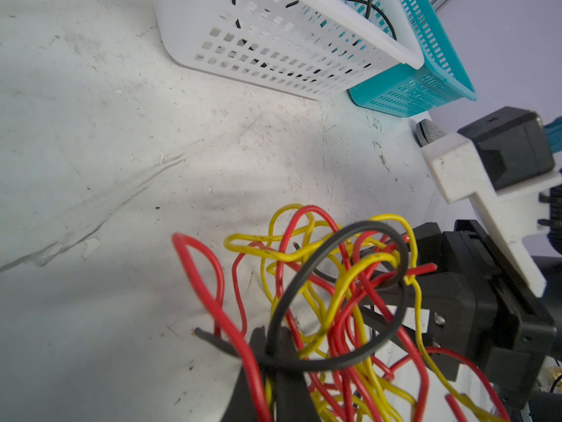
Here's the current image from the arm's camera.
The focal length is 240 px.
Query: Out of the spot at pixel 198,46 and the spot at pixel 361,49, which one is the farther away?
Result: spot at pixel 361,49
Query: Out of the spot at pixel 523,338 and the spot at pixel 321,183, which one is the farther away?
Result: spot at pixel 321,183
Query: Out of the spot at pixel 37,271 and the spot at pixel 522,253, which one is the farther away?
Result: spot at pixel 522,253
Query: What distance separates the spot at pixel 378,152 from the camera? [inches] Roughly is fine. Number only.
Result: 14
